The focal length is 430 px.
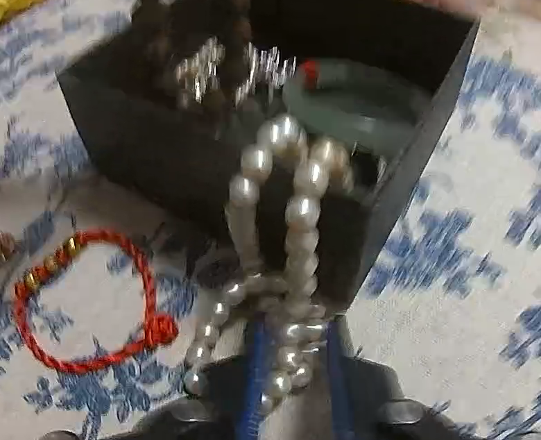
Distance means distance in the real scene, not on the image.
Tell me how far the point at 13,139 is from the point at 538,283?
271 millimetres

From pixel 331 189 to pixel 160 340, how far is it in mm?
78

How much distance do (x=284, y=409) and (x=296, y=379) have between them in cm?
1.0

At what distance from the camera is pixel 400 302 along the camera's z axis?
142 millimetres

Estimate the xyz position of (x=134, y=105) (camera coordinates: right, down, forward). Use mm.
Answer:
(-42, -35, 124)

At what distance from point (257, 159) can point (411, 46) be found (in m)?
0.124

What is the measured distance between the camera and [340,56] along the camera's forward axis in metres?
0.211

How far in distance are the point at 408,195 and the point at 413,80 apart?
7.4cm

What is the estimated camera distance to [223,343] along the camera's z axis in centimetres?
13.7

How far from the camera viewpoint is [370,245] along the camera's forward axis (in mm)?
121

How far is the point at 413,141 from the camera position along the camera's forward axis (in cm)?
11.0

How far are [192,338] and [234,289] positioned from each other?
0.022 meters

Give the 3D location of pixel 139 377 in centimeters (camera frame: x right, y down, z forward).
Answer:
(-4.4, 5.1, 13.0)

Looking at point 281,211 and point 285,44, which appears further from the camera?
point 285,44

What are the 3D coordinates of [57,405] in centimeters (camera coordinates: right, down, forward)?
(-7.4, 6.2, 12.3)

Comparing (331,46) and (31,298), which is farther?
(331,46)

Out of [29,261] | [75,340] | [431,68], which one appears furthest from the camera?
[431,68]

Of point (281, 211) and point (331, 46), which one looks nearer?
point (281, 211)

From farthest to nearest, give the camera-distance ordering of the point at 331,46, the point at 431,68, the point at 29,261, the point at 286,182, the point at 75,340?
the point at 331,46, the point at 431,68, the point at 29,261, the point at 75,340, the point at 286,182

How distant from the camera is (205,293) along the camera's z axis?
0.149m

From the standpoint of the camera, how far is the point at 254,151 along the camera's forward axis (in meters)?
0.107

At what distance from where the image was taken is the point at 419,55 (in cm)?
18.5

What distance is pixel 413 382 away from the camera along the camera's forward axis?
0.124m
